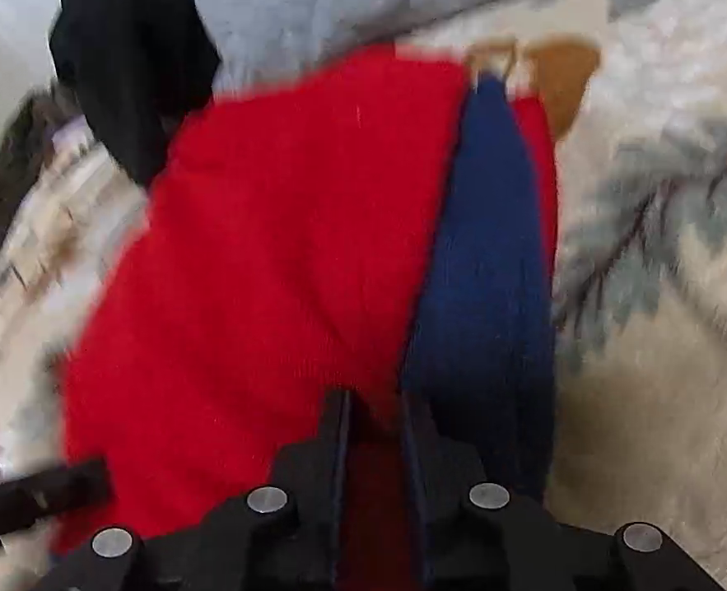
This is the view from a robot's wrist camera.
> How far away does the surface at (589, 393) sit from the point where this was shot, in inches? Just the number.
5.4
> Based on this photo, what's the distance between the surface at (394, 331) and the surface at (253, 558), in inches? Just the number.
3.2
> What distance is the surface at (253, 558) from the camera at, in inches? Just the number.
2.7
